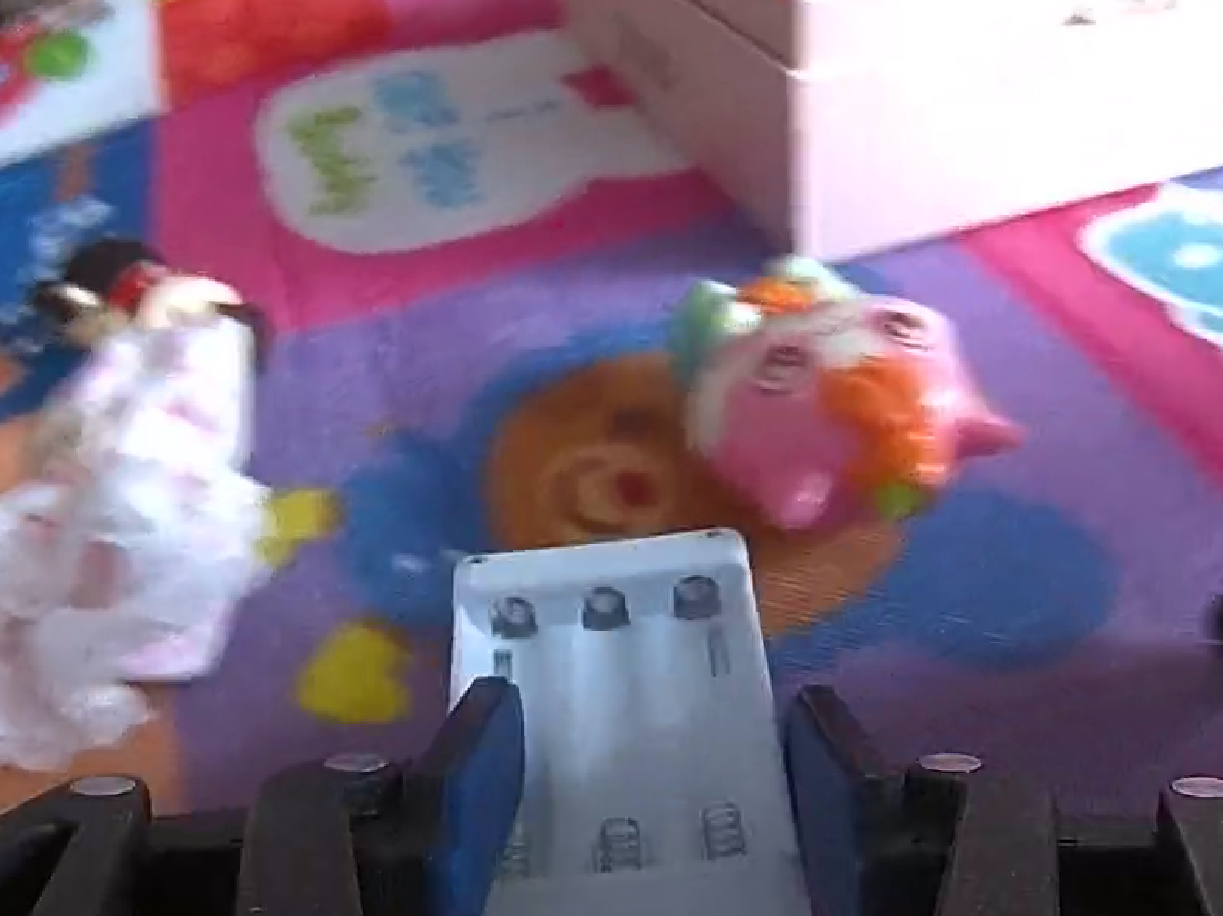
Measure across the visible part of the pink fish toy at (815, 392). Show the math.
True span ≈ 4.9 cm
Endpoints: (705, 463), (939, 313)
Span in pixels = √((939 - 705)² + (463 - 313)²) = 278 px
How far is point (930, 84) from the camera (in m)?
0.254
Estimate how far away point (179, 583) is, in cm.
16.6
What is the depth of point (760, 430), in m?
0.192
